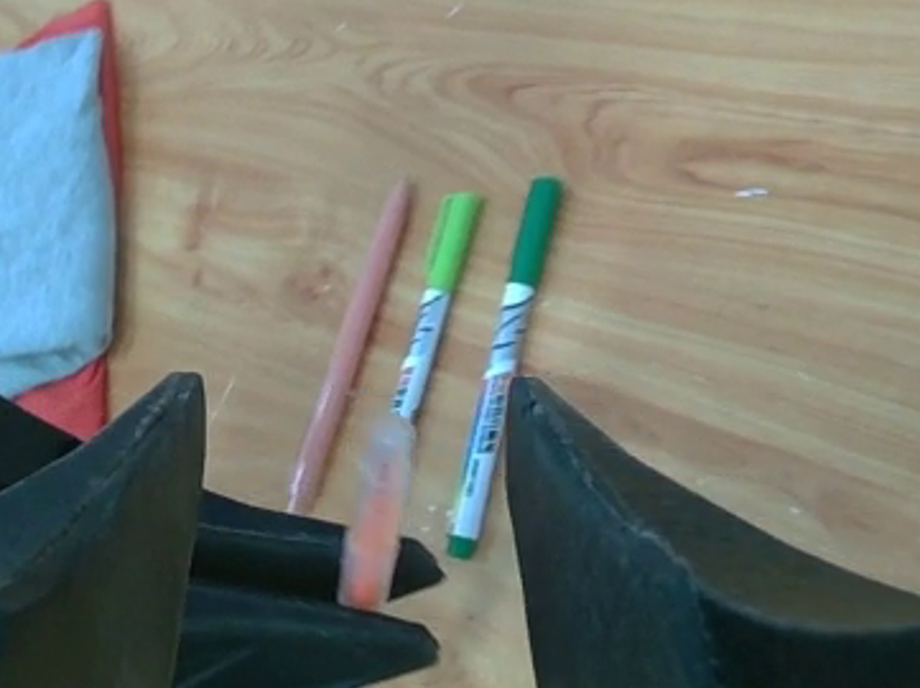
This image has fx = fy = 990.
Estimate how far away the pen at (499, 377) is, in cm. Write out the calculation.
True span ~ 14.0 cm
Edges: (457, 557), (547, 180)
Span in the image = sqrt((547 - 457)**2 + (557 - 180)**2) = 388 px
Depth = focal length * true span / span in the image = 990 * 14.0 / 388 = 35.7 cm
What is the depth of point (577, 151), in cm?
37.8
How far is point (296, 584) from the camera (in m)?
0.21
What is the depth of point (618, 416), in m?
0.33
